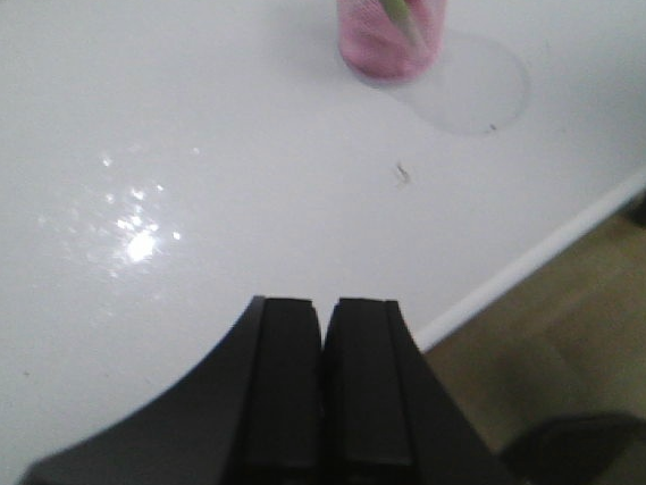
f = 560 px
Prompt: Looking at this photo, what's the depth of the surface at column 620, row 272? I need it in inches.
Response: Approximately 44.4 in.

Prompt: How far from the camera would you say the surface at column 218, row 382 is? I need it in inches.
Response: About 3.3 in.

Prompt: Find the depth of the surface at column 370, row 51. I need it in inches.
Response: About 15.6 in.

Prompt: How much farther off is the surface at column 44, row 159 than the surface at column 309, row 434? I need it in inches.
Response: Depth difference is 13.2 in.

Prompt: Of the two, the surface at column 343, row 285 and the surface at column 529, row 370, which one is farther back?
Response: the surface at column 529, row 370

